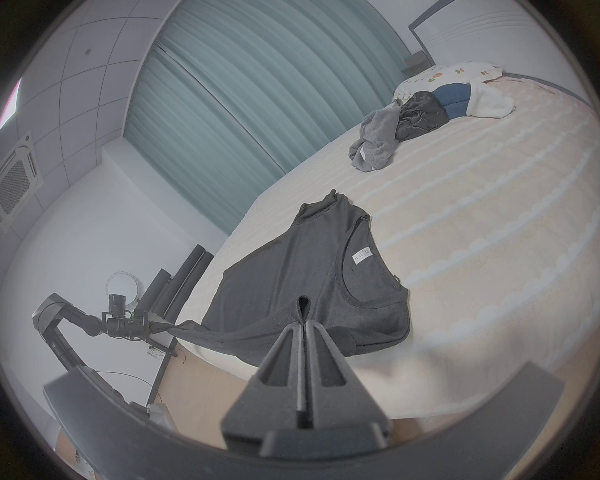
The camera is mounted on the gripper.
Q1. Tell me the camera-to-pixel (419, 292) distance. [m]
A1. about 0.155 m

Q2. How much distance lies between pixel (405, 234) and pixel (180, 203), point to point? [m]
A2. about 2.909 m

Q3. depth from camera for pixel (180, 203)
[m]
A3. about 2.191 m

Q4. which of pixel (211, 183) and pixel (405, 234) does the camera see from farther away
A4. pixel (211, 183)

